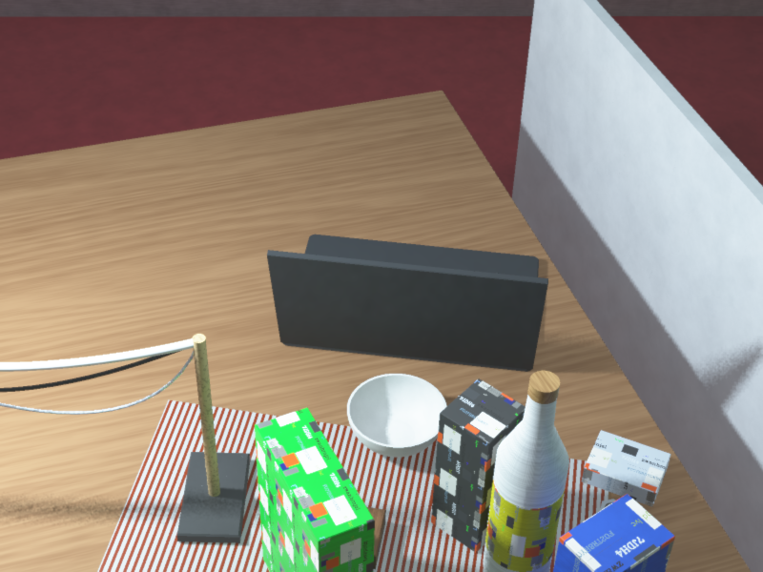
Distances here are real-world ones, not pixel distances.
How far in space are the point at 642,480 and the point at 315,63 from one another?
253.0cm

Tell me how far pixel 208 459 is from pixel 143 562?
13.7 centimetres

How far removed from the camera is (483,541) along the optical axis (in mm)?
1452

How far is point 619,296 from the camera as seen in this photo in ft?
6.672

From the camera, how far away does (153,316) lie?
1.742 metres

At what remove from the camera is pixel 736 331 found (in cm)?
169.7

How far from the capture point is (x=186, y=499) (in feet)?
4.865

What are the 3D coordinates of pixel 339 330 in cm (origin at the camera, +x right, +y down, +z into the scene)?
(-5.6, 5.8, 165.0)

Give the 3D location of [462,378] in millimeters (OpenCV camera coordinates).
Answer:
(106, 123, 1665)

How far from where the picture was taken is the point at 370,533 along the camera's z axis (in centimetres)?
121.1

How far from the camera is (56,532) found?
1464 millimetres

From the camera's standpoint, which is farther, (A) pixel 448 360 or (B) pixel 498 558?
(A) pixel 448 360

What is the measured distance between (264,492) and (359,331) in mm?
362

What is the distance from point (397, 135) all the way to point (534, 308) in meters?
0.624

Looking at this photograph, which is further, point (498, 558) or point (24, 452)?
point (24, 452)

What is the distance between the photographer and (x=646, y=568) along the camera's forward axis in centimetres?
126.2

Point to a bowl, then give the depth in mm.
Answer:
(396, 414), 1604 mm
